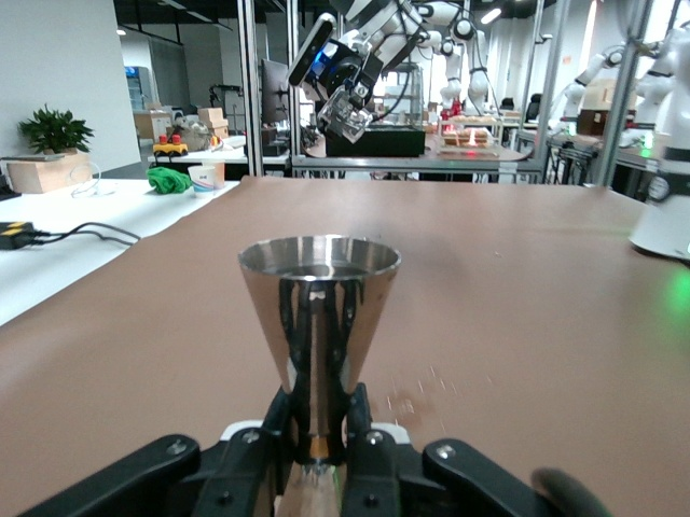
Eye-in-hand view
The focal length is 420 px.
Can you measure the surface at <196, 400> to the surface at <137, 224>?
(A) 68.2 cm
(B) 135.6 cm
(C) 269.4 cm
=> (A) 68.2 cm
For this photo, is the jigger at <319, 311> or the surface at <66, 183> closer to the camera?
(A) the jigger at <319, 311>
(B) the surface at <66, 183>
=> (A) the jigger at <319, 311>
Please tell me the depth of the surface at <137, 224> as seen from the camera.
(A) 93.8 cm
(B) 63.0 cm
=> (A) 93.8 cm
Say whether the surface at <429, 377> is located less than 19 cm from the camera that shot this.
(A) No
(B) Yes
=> (A) No
